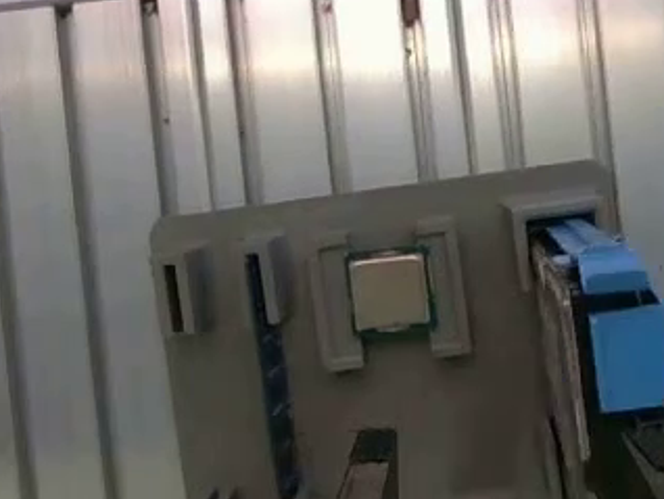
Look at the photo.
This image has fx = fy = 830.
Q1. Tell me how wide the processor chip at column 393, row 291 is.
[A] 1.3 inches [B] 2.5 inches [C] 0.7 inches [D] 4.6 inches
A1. [A] 1.3 inches

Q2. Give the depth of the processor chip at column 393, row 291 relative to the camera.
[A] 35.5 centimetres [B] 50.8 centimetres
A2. [A] 35.5 centimetres

